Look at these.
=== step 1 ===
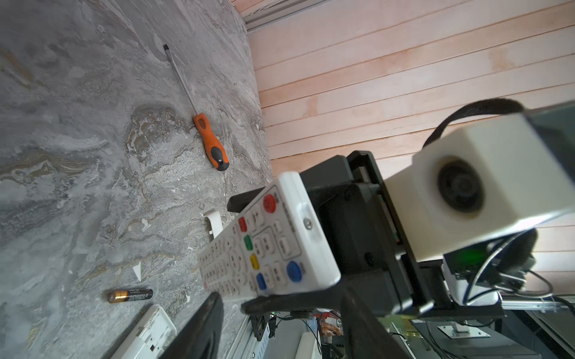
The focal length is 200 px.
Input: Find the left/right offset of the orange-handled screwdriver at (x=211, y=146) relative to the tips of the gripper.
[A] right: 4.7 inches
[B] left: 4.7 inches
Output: [B] left: 4.7 inches
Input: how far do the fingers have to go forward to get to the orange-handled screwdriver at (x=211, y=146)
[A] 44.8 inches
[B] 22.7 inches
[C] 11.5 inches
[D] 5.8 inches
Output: [C] 11.5 inches
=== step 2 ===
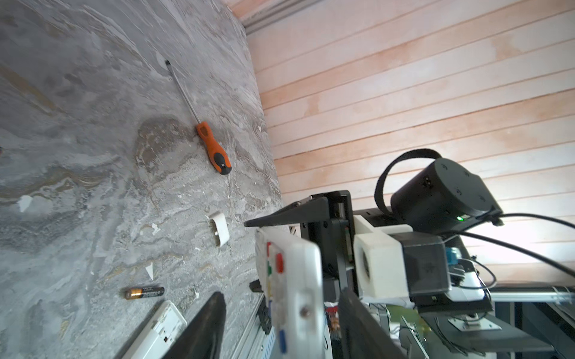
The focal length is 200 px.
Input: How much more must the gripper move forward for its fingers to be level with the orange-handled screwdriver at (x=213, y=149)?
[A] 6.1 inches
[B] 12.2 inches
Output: [B] 12.2 inches
